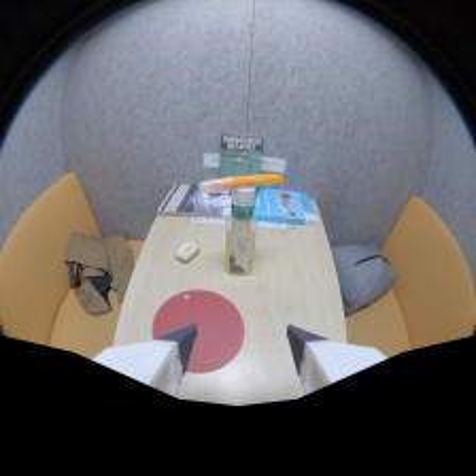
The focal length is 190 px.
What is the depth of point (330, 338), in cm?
29.8
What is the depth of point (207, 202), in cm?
59.9
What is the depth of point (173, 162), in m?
0.632
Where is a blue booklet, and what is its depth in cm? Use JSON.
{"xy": [275, 205], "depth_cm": 60.5}
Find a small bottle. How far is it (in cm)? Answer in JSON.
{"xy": [241, 224], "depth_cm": 32.7}
